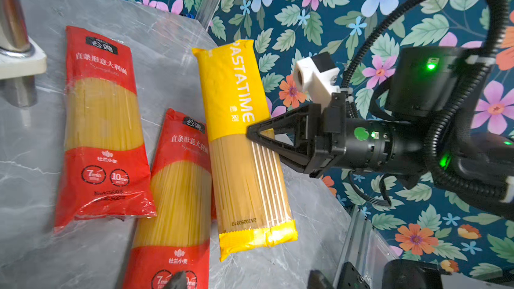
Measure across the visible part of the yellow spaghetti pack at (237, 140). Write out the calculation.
Physical span ≈ 25.9 cm
Edges: (219, 47), (259, 247)
Apparent span = √((259 - 219)² + (247 - 47)²) = 204 px
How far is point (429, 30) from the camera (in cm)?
41.2
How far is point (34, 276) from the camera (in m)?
0.174
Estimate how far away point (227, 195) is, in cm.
23.2
